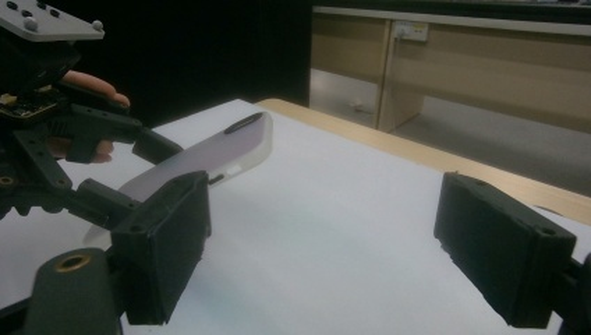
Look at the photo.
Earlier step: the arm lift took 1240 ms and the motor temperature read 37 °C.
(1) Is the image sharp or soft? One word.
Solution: Soft
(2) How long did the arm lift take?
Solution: The arm lift took 1240 ms.
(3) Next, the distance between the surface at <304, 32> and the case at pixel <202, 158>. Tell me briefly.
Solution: Just about 52.2 in.
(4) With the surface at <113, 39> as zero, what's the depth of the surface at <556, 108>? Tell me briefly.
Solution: 10.1 in behind.
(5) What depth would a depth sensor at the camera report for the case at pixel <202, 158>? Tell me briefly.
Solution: Depth: 8.1 in.
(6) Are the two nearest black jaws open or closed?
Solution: The two nearest black jaws are wide open.
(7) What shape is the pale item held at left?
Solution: Flat rectangle with rounded corners
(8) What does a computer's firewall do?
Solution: A firewall filters network traffic to block unwanted connections.
